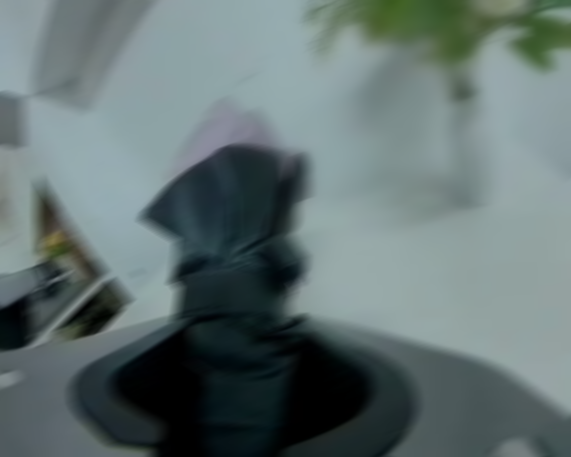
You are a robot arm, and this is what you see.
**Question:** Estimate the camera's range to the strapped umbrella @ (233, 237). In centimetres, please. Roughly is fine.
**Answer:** 9 cm

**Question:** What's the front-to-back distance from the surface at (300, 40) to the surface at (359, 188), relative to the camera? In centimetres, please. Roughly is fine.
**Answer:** 12 cm

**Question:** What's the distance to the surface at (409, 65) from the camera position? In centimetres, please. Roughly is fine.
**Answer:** 27 cm

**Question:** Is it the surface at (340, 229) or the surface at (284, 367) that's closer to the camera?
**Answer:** the surface at (284, 367)

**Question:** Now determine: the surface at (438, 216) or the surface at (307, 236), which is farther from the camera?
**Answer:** the surface at (307, 236)

